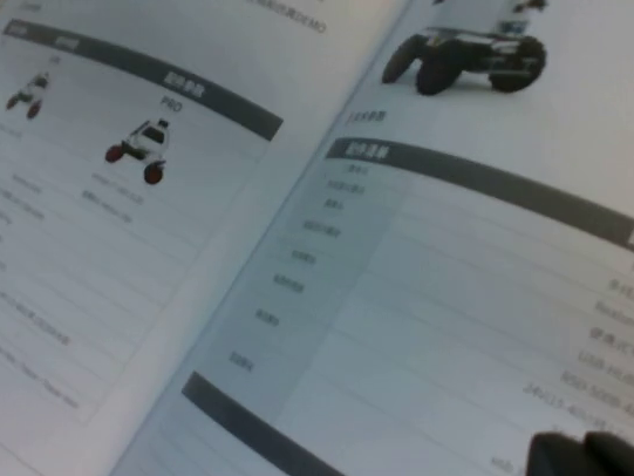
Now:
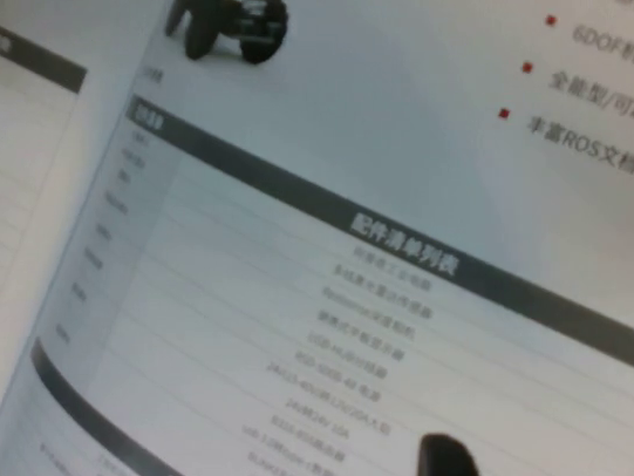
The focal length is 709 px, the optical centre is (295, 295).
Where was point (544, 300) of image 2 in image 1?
out of view
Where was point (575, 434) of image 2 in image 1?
out of view
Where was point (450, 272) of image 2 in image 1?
out of view
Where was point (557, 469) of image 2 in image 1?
out of view
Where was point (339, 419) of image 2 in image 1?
out of view
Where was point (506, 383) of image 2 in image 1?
out of view
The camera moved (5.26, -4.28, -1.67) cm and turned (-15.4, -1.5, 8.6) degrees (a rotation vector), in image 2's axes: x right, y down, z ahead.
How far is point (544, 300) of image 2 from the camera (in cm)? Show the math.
Match in image 1: out of view, so can't triangulate
Estimated depth ≈ 15.3 cm
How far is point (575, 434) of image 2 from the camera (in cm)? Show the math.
Match in image 1: out of view, so can't triangulate
Estimated depth ≈ 15.1 cm
